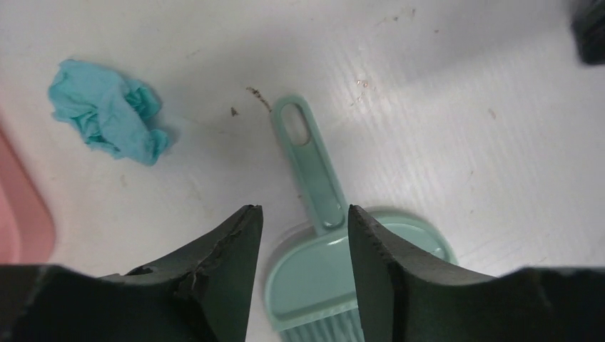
Q: Which one's further back, the teal paper scrap @ (107, 110) or the object @ (314, 278)? Tell me briefly.
A: It's the object @ (314, 278).
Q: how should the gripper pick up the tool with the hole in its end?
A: close the fingers across the narrow handle and lift it gently.
Q: Looking at the teal paper scrap @ (107, 110), how wide is it? Tell me briefly.
A: Roughly 4.0 centimetres.
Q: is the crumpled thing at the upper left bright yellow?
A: no, it's teal
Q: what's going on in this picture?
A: a black two-fingered gripper is over a pale, messy surface with a grey-green tool with a long handle, a crumpled teal piece, some dark bits and part of a pinkish object at the left edge.
Q: I need the length of the teal paper scrap @ (107, 110). Tell me briefly.
A: It's about 6.6 centimetres long.
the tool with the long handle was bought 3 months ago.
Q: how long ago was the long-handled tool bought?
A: it was bought 3 months ago.
